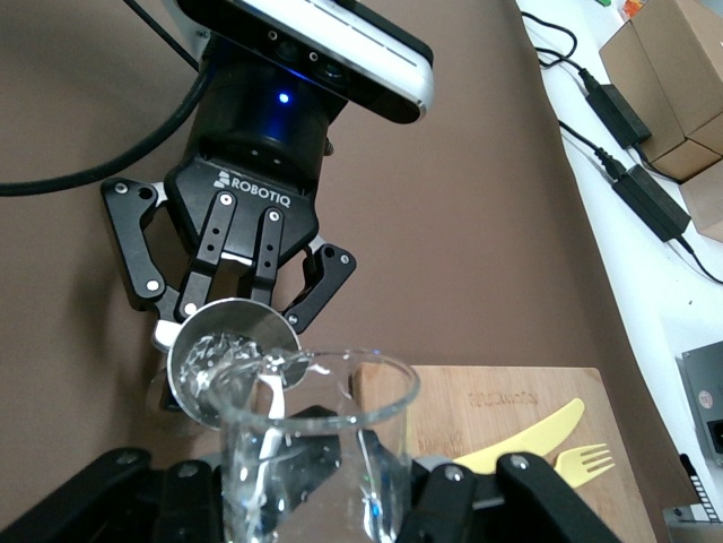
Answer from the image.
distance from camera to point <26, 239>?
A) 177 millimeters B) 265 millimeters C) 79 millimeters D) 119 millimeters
B)
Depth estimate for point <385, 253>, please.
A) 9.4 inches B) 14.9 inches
B)
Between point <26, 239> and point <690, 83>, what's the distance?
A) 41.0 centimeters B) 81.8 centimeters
B)
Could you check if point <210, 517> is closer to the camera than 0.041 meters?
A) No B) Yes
A)
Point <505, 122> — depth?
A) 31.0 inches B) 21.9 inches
B)
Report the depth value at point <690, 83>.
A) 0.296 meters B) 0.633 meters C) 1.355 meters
B)
